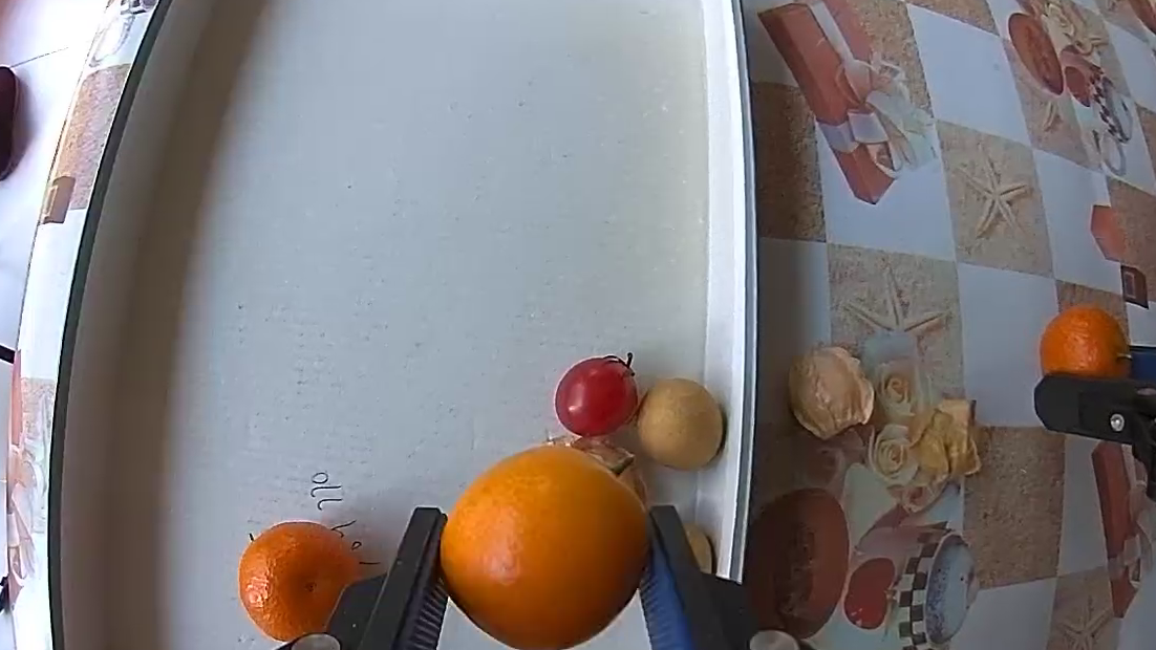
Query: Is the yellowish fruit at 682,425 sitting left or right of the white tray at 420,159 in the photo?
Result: Right.
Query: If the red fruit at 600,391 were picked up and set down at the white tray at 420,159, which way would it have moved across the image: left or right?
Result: Left.
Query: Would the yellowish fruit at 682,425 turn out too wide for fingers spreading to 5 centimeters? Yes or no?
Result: No.
